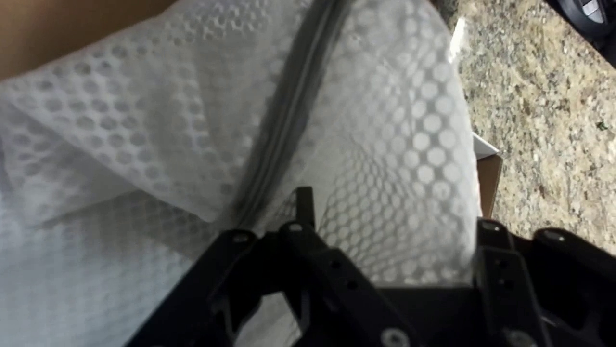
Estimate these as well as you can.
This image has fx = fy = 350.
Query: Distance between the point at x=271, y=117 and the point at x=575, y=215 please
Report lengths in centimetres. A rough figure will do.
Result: About 38 cm apart.
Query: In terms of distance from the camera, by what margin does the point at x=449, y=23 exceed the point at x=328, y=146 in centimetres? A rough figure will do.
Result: Approximately 20 cm.
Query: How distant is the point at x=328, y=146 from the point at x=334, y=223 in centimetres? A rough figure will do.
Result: My estimate is 3 cm.
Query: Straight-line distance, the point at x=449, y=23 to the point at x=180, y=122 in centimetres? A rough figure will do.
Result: It's about 29 cm.
